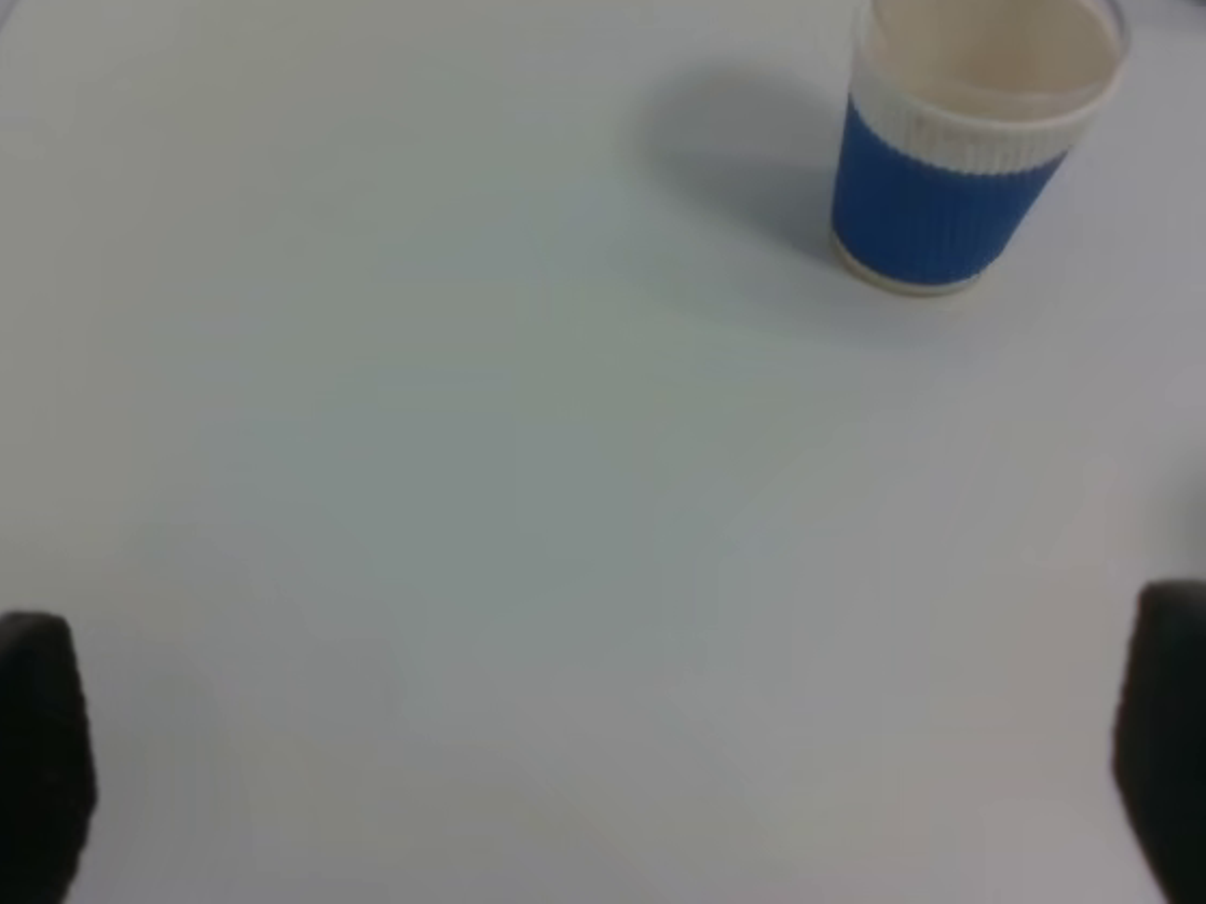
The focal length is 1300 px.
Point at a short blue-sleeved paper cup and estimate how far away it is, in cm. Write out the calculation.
Pixel: (969, 108)
Edges: (852, 77), (1069, 149)
Span in the image = sqrt((1069 - 852)**2 + (149 - 77)**2) = 229 px
Physical span ~ 6.2 cm
Distance = focal length * physical span / span in the image = 1300 * 6.2 / 229 = 35.2 cm
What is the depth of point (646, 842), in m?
0.324
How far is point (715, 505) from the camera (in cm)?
38.5
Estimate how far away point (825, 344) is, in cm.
41.8
